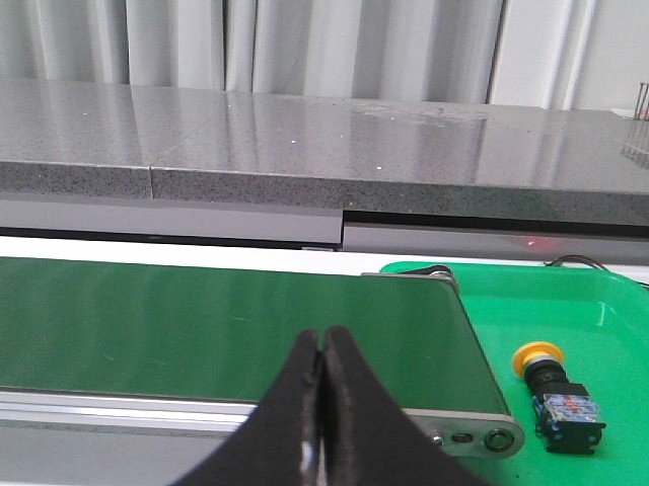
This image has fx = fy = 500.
- Does the green belt at (224, 324) appear deeper in the image than pixel (191, 280)? Answer yes or no.
- No
- Does pixel (288, 358) appear deeper in the image than pixel (179, 23)? Answer yes or no.
- No
- Does pixel (282, 207) appear deeper in the image than pixel (186, 395)? Answer yes or no.
- Yes
- Does pixel (233, 58) appear deeper in the image than pixel (142, 412)? Answer yes or no.
- Yes
- Estimate the real-world distance between pixel (142, 412) and the green belt at (224, 324). Don't use digits.
- Eight centimetres
